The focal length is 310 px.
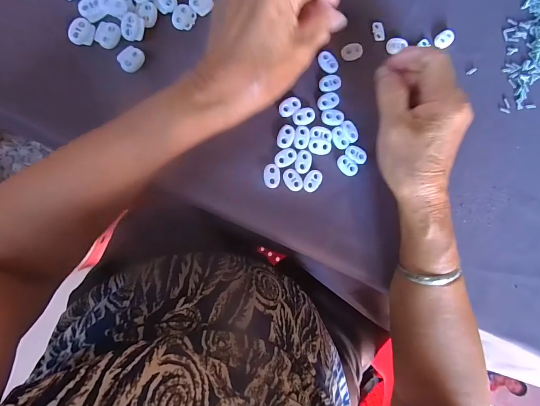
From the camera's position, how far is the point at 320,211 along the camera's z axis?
0.302 meters

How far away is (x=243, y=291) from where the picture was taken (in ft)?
0.991

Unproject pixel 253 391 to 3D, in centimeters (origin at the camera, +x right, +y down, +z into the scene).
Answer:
(-1.3, 14.1, 23.1)

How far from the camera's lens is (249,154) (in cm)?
29.5

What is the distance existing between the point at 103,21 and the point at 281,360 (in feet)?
1.087

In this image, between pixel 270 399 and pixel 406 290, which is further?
pixel 406 290

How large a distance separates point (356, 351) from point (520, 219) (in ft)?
0.816

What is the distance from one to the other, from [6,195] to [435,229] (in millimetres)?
325

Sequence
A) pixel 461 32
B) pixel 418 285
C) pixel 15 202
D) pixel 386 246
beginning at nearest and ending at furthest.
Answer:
pixel 15 202 → pixel 418 285 → pixel 386 246 → pixel 461 32

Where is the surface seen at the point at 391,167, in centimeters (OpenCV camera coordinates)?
(10.2, -2.9, 25.7)

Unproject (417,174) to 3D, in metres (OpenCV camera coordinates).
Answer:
(0.118, -0.022, 0.246)

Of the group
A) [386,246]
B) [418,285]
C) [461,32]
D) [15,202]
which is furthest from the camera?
[461,32]

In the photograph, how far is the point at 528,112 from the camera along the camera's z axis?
1.150ft

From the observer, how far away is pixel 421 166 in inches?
9.58

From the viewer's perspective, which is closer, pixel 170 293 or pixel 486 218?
pixel 170 293

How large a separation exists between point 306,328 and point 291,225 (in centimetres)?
10.7

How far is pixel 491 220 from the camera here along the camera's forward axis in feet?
1.117

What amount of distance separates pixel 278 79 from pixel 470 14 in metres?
0.278

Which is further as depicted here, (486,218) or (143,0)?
(486,218)

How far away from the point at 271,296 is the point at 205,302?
6.7 centimetres

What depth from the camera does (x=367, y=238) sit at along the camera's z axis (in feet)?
1.005

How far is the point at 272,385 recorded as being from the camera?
9.62 inches

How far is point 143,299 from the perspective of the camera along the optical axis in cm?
29.8
